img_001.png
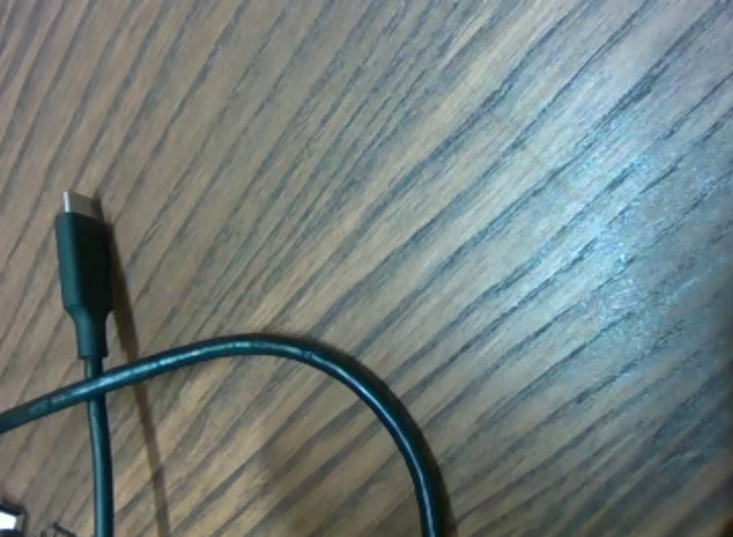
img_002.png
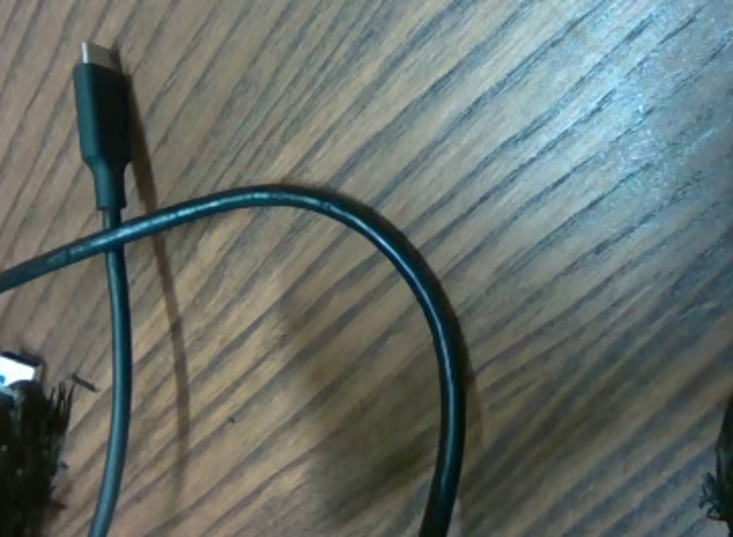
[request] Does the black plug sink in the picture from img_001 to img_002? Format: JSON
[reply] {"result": "no"}
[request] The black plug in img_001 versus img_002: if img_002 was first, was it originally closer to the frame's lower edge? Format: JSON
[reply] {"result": "no"}
